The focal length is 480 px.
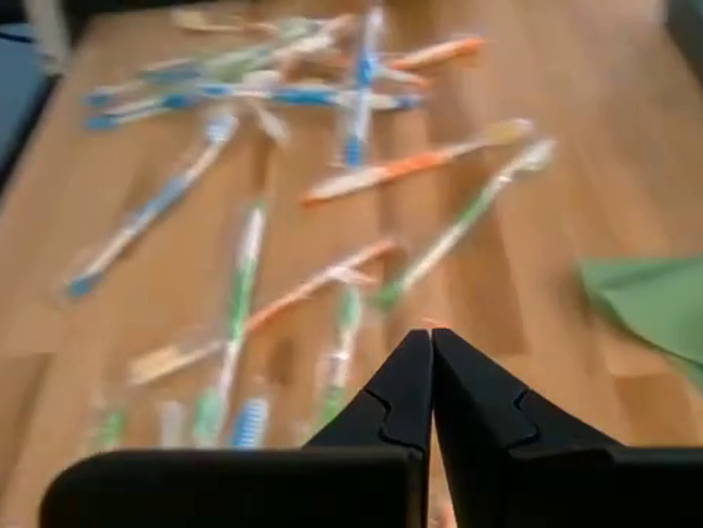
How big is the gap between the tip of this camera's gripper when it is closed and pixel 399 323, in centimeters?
19.8

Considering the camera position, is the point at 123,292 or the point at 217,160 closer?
the point at 123,292

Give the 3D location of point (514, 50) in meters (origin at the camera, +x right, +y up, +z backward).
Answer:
(0.155, 0.202, -0.434)

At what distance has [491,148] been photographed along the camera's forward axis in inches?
14.53

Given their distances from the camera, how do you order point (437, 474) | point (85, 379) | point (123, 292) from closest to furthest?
point (437, 474) < point (85, 379) < point (123, 292)

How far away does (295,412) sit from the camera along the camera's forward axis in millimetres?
282

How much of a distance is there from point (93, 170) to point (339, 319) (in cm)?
26.6

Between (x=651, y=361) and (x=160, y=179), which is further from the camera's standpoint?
(x=160, y=179)

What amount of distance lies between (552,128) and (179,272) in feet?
1.02

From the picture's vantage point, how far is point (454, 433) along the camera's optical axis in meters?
0.08

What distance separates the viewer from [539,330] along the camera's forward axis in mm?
287

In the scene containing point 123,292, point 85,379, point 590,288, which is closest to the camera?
point 590,288

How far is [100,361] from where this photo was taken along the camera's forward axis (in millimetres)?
321

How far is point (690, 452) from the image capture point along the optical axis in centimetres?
3.3

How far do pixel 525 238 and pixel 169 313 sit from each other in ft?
0.82

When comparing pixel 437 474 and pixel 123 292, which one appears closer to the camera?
pixel 437 474

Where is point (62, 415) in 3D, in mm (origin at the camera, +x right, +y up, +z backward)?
(-177, -93, -305)

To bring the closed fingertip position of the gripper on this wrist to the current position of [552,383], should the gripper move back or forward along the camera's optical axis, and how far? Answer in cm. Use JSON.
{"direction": "forward", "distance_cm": 16.0}

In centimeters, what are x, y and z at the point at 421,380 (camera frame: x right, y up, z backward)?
(1.1, -1.9, -7.6)

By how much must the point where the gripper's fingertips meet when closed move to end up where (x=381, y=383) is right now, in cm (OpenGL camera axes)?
(-1.5, -0.1, 3.2)

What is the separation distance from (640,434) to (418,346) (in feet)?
0.74

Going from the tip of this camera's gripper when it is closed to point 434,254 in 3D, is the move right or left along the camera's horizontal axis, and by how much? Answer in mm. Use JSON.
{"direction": "right", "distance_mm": 37}

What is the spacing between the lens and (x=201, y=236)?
36.6 cm

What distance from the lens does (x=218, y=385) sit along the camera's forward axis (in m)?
0.30

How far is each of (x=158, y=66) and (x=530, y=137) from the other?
0.36 metres

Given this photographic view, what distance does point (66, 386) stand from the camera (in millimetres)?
315

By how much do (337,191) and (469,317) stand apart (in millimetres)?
140
